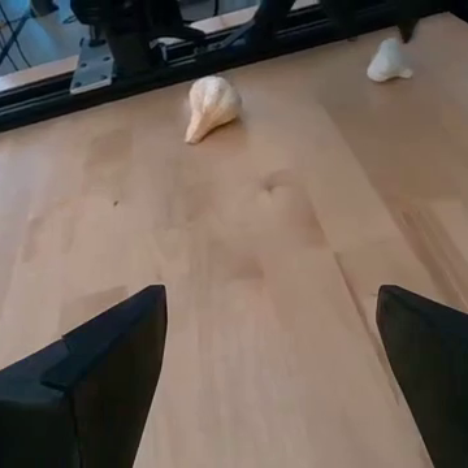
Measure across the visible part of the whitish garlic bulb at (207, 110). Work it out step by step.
Actual size: about 4.3 cm
Endpoints: (192, 86), (218, 127)
Apparent size = sqrt((218 - 192)^2 + (127 - 86)^2) = 49 px
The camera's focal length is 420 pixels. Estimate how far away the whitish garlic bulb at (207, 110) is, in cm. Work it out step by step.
Depth = focal length * actual size / apparent size = 420 * 4.3 / 49 = 36.9 cm
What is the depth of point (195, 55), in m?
0.479
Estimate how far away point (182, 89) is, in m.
0.471
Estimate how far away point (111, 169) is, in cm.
39.2
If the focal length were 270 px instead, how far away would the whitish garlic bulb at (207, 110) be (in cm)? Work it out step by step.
Depth = focal length * actual size / apparent size = 270 * 4.3 / 49 = 23.7 cm
